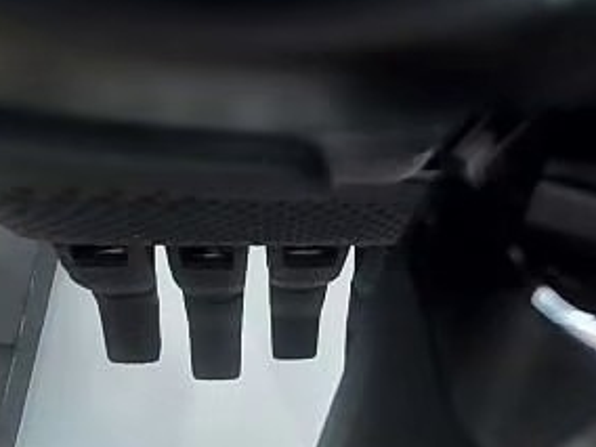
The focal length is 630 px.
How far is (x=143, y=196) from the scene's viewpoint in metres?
0.074

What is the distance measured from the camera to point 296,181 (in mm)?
65

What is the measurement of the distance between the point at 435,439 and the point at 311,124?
0.098 ft

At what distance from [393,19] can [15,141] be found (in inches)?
1.36

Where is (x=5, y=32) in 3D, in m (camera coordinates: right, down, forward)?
(-0.023, -0.014, 0.051)

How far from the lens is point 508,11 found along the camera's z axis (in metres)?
0.050

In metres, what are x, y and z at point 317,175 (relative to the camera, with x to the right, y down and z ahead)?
(0.002, -0.005, 0.064)

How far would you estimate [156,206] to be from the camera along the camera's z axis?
7.9cm

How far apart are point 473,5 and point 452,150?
1.5 cm

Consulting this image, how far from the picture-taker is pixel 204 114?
0.056 meters

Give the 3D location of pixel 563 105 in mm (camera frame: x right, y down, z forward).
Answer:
(23, -10, 57)

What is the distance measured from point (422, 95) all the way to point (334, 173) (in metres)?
0.013

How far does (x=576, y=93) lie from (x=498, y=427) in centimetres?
2.9

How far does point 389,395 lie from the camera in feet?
0.191

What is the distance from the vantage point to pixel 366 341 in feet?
0.209

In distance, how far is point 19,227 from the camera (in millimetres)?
83

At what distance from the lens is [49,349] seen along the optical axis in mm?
278
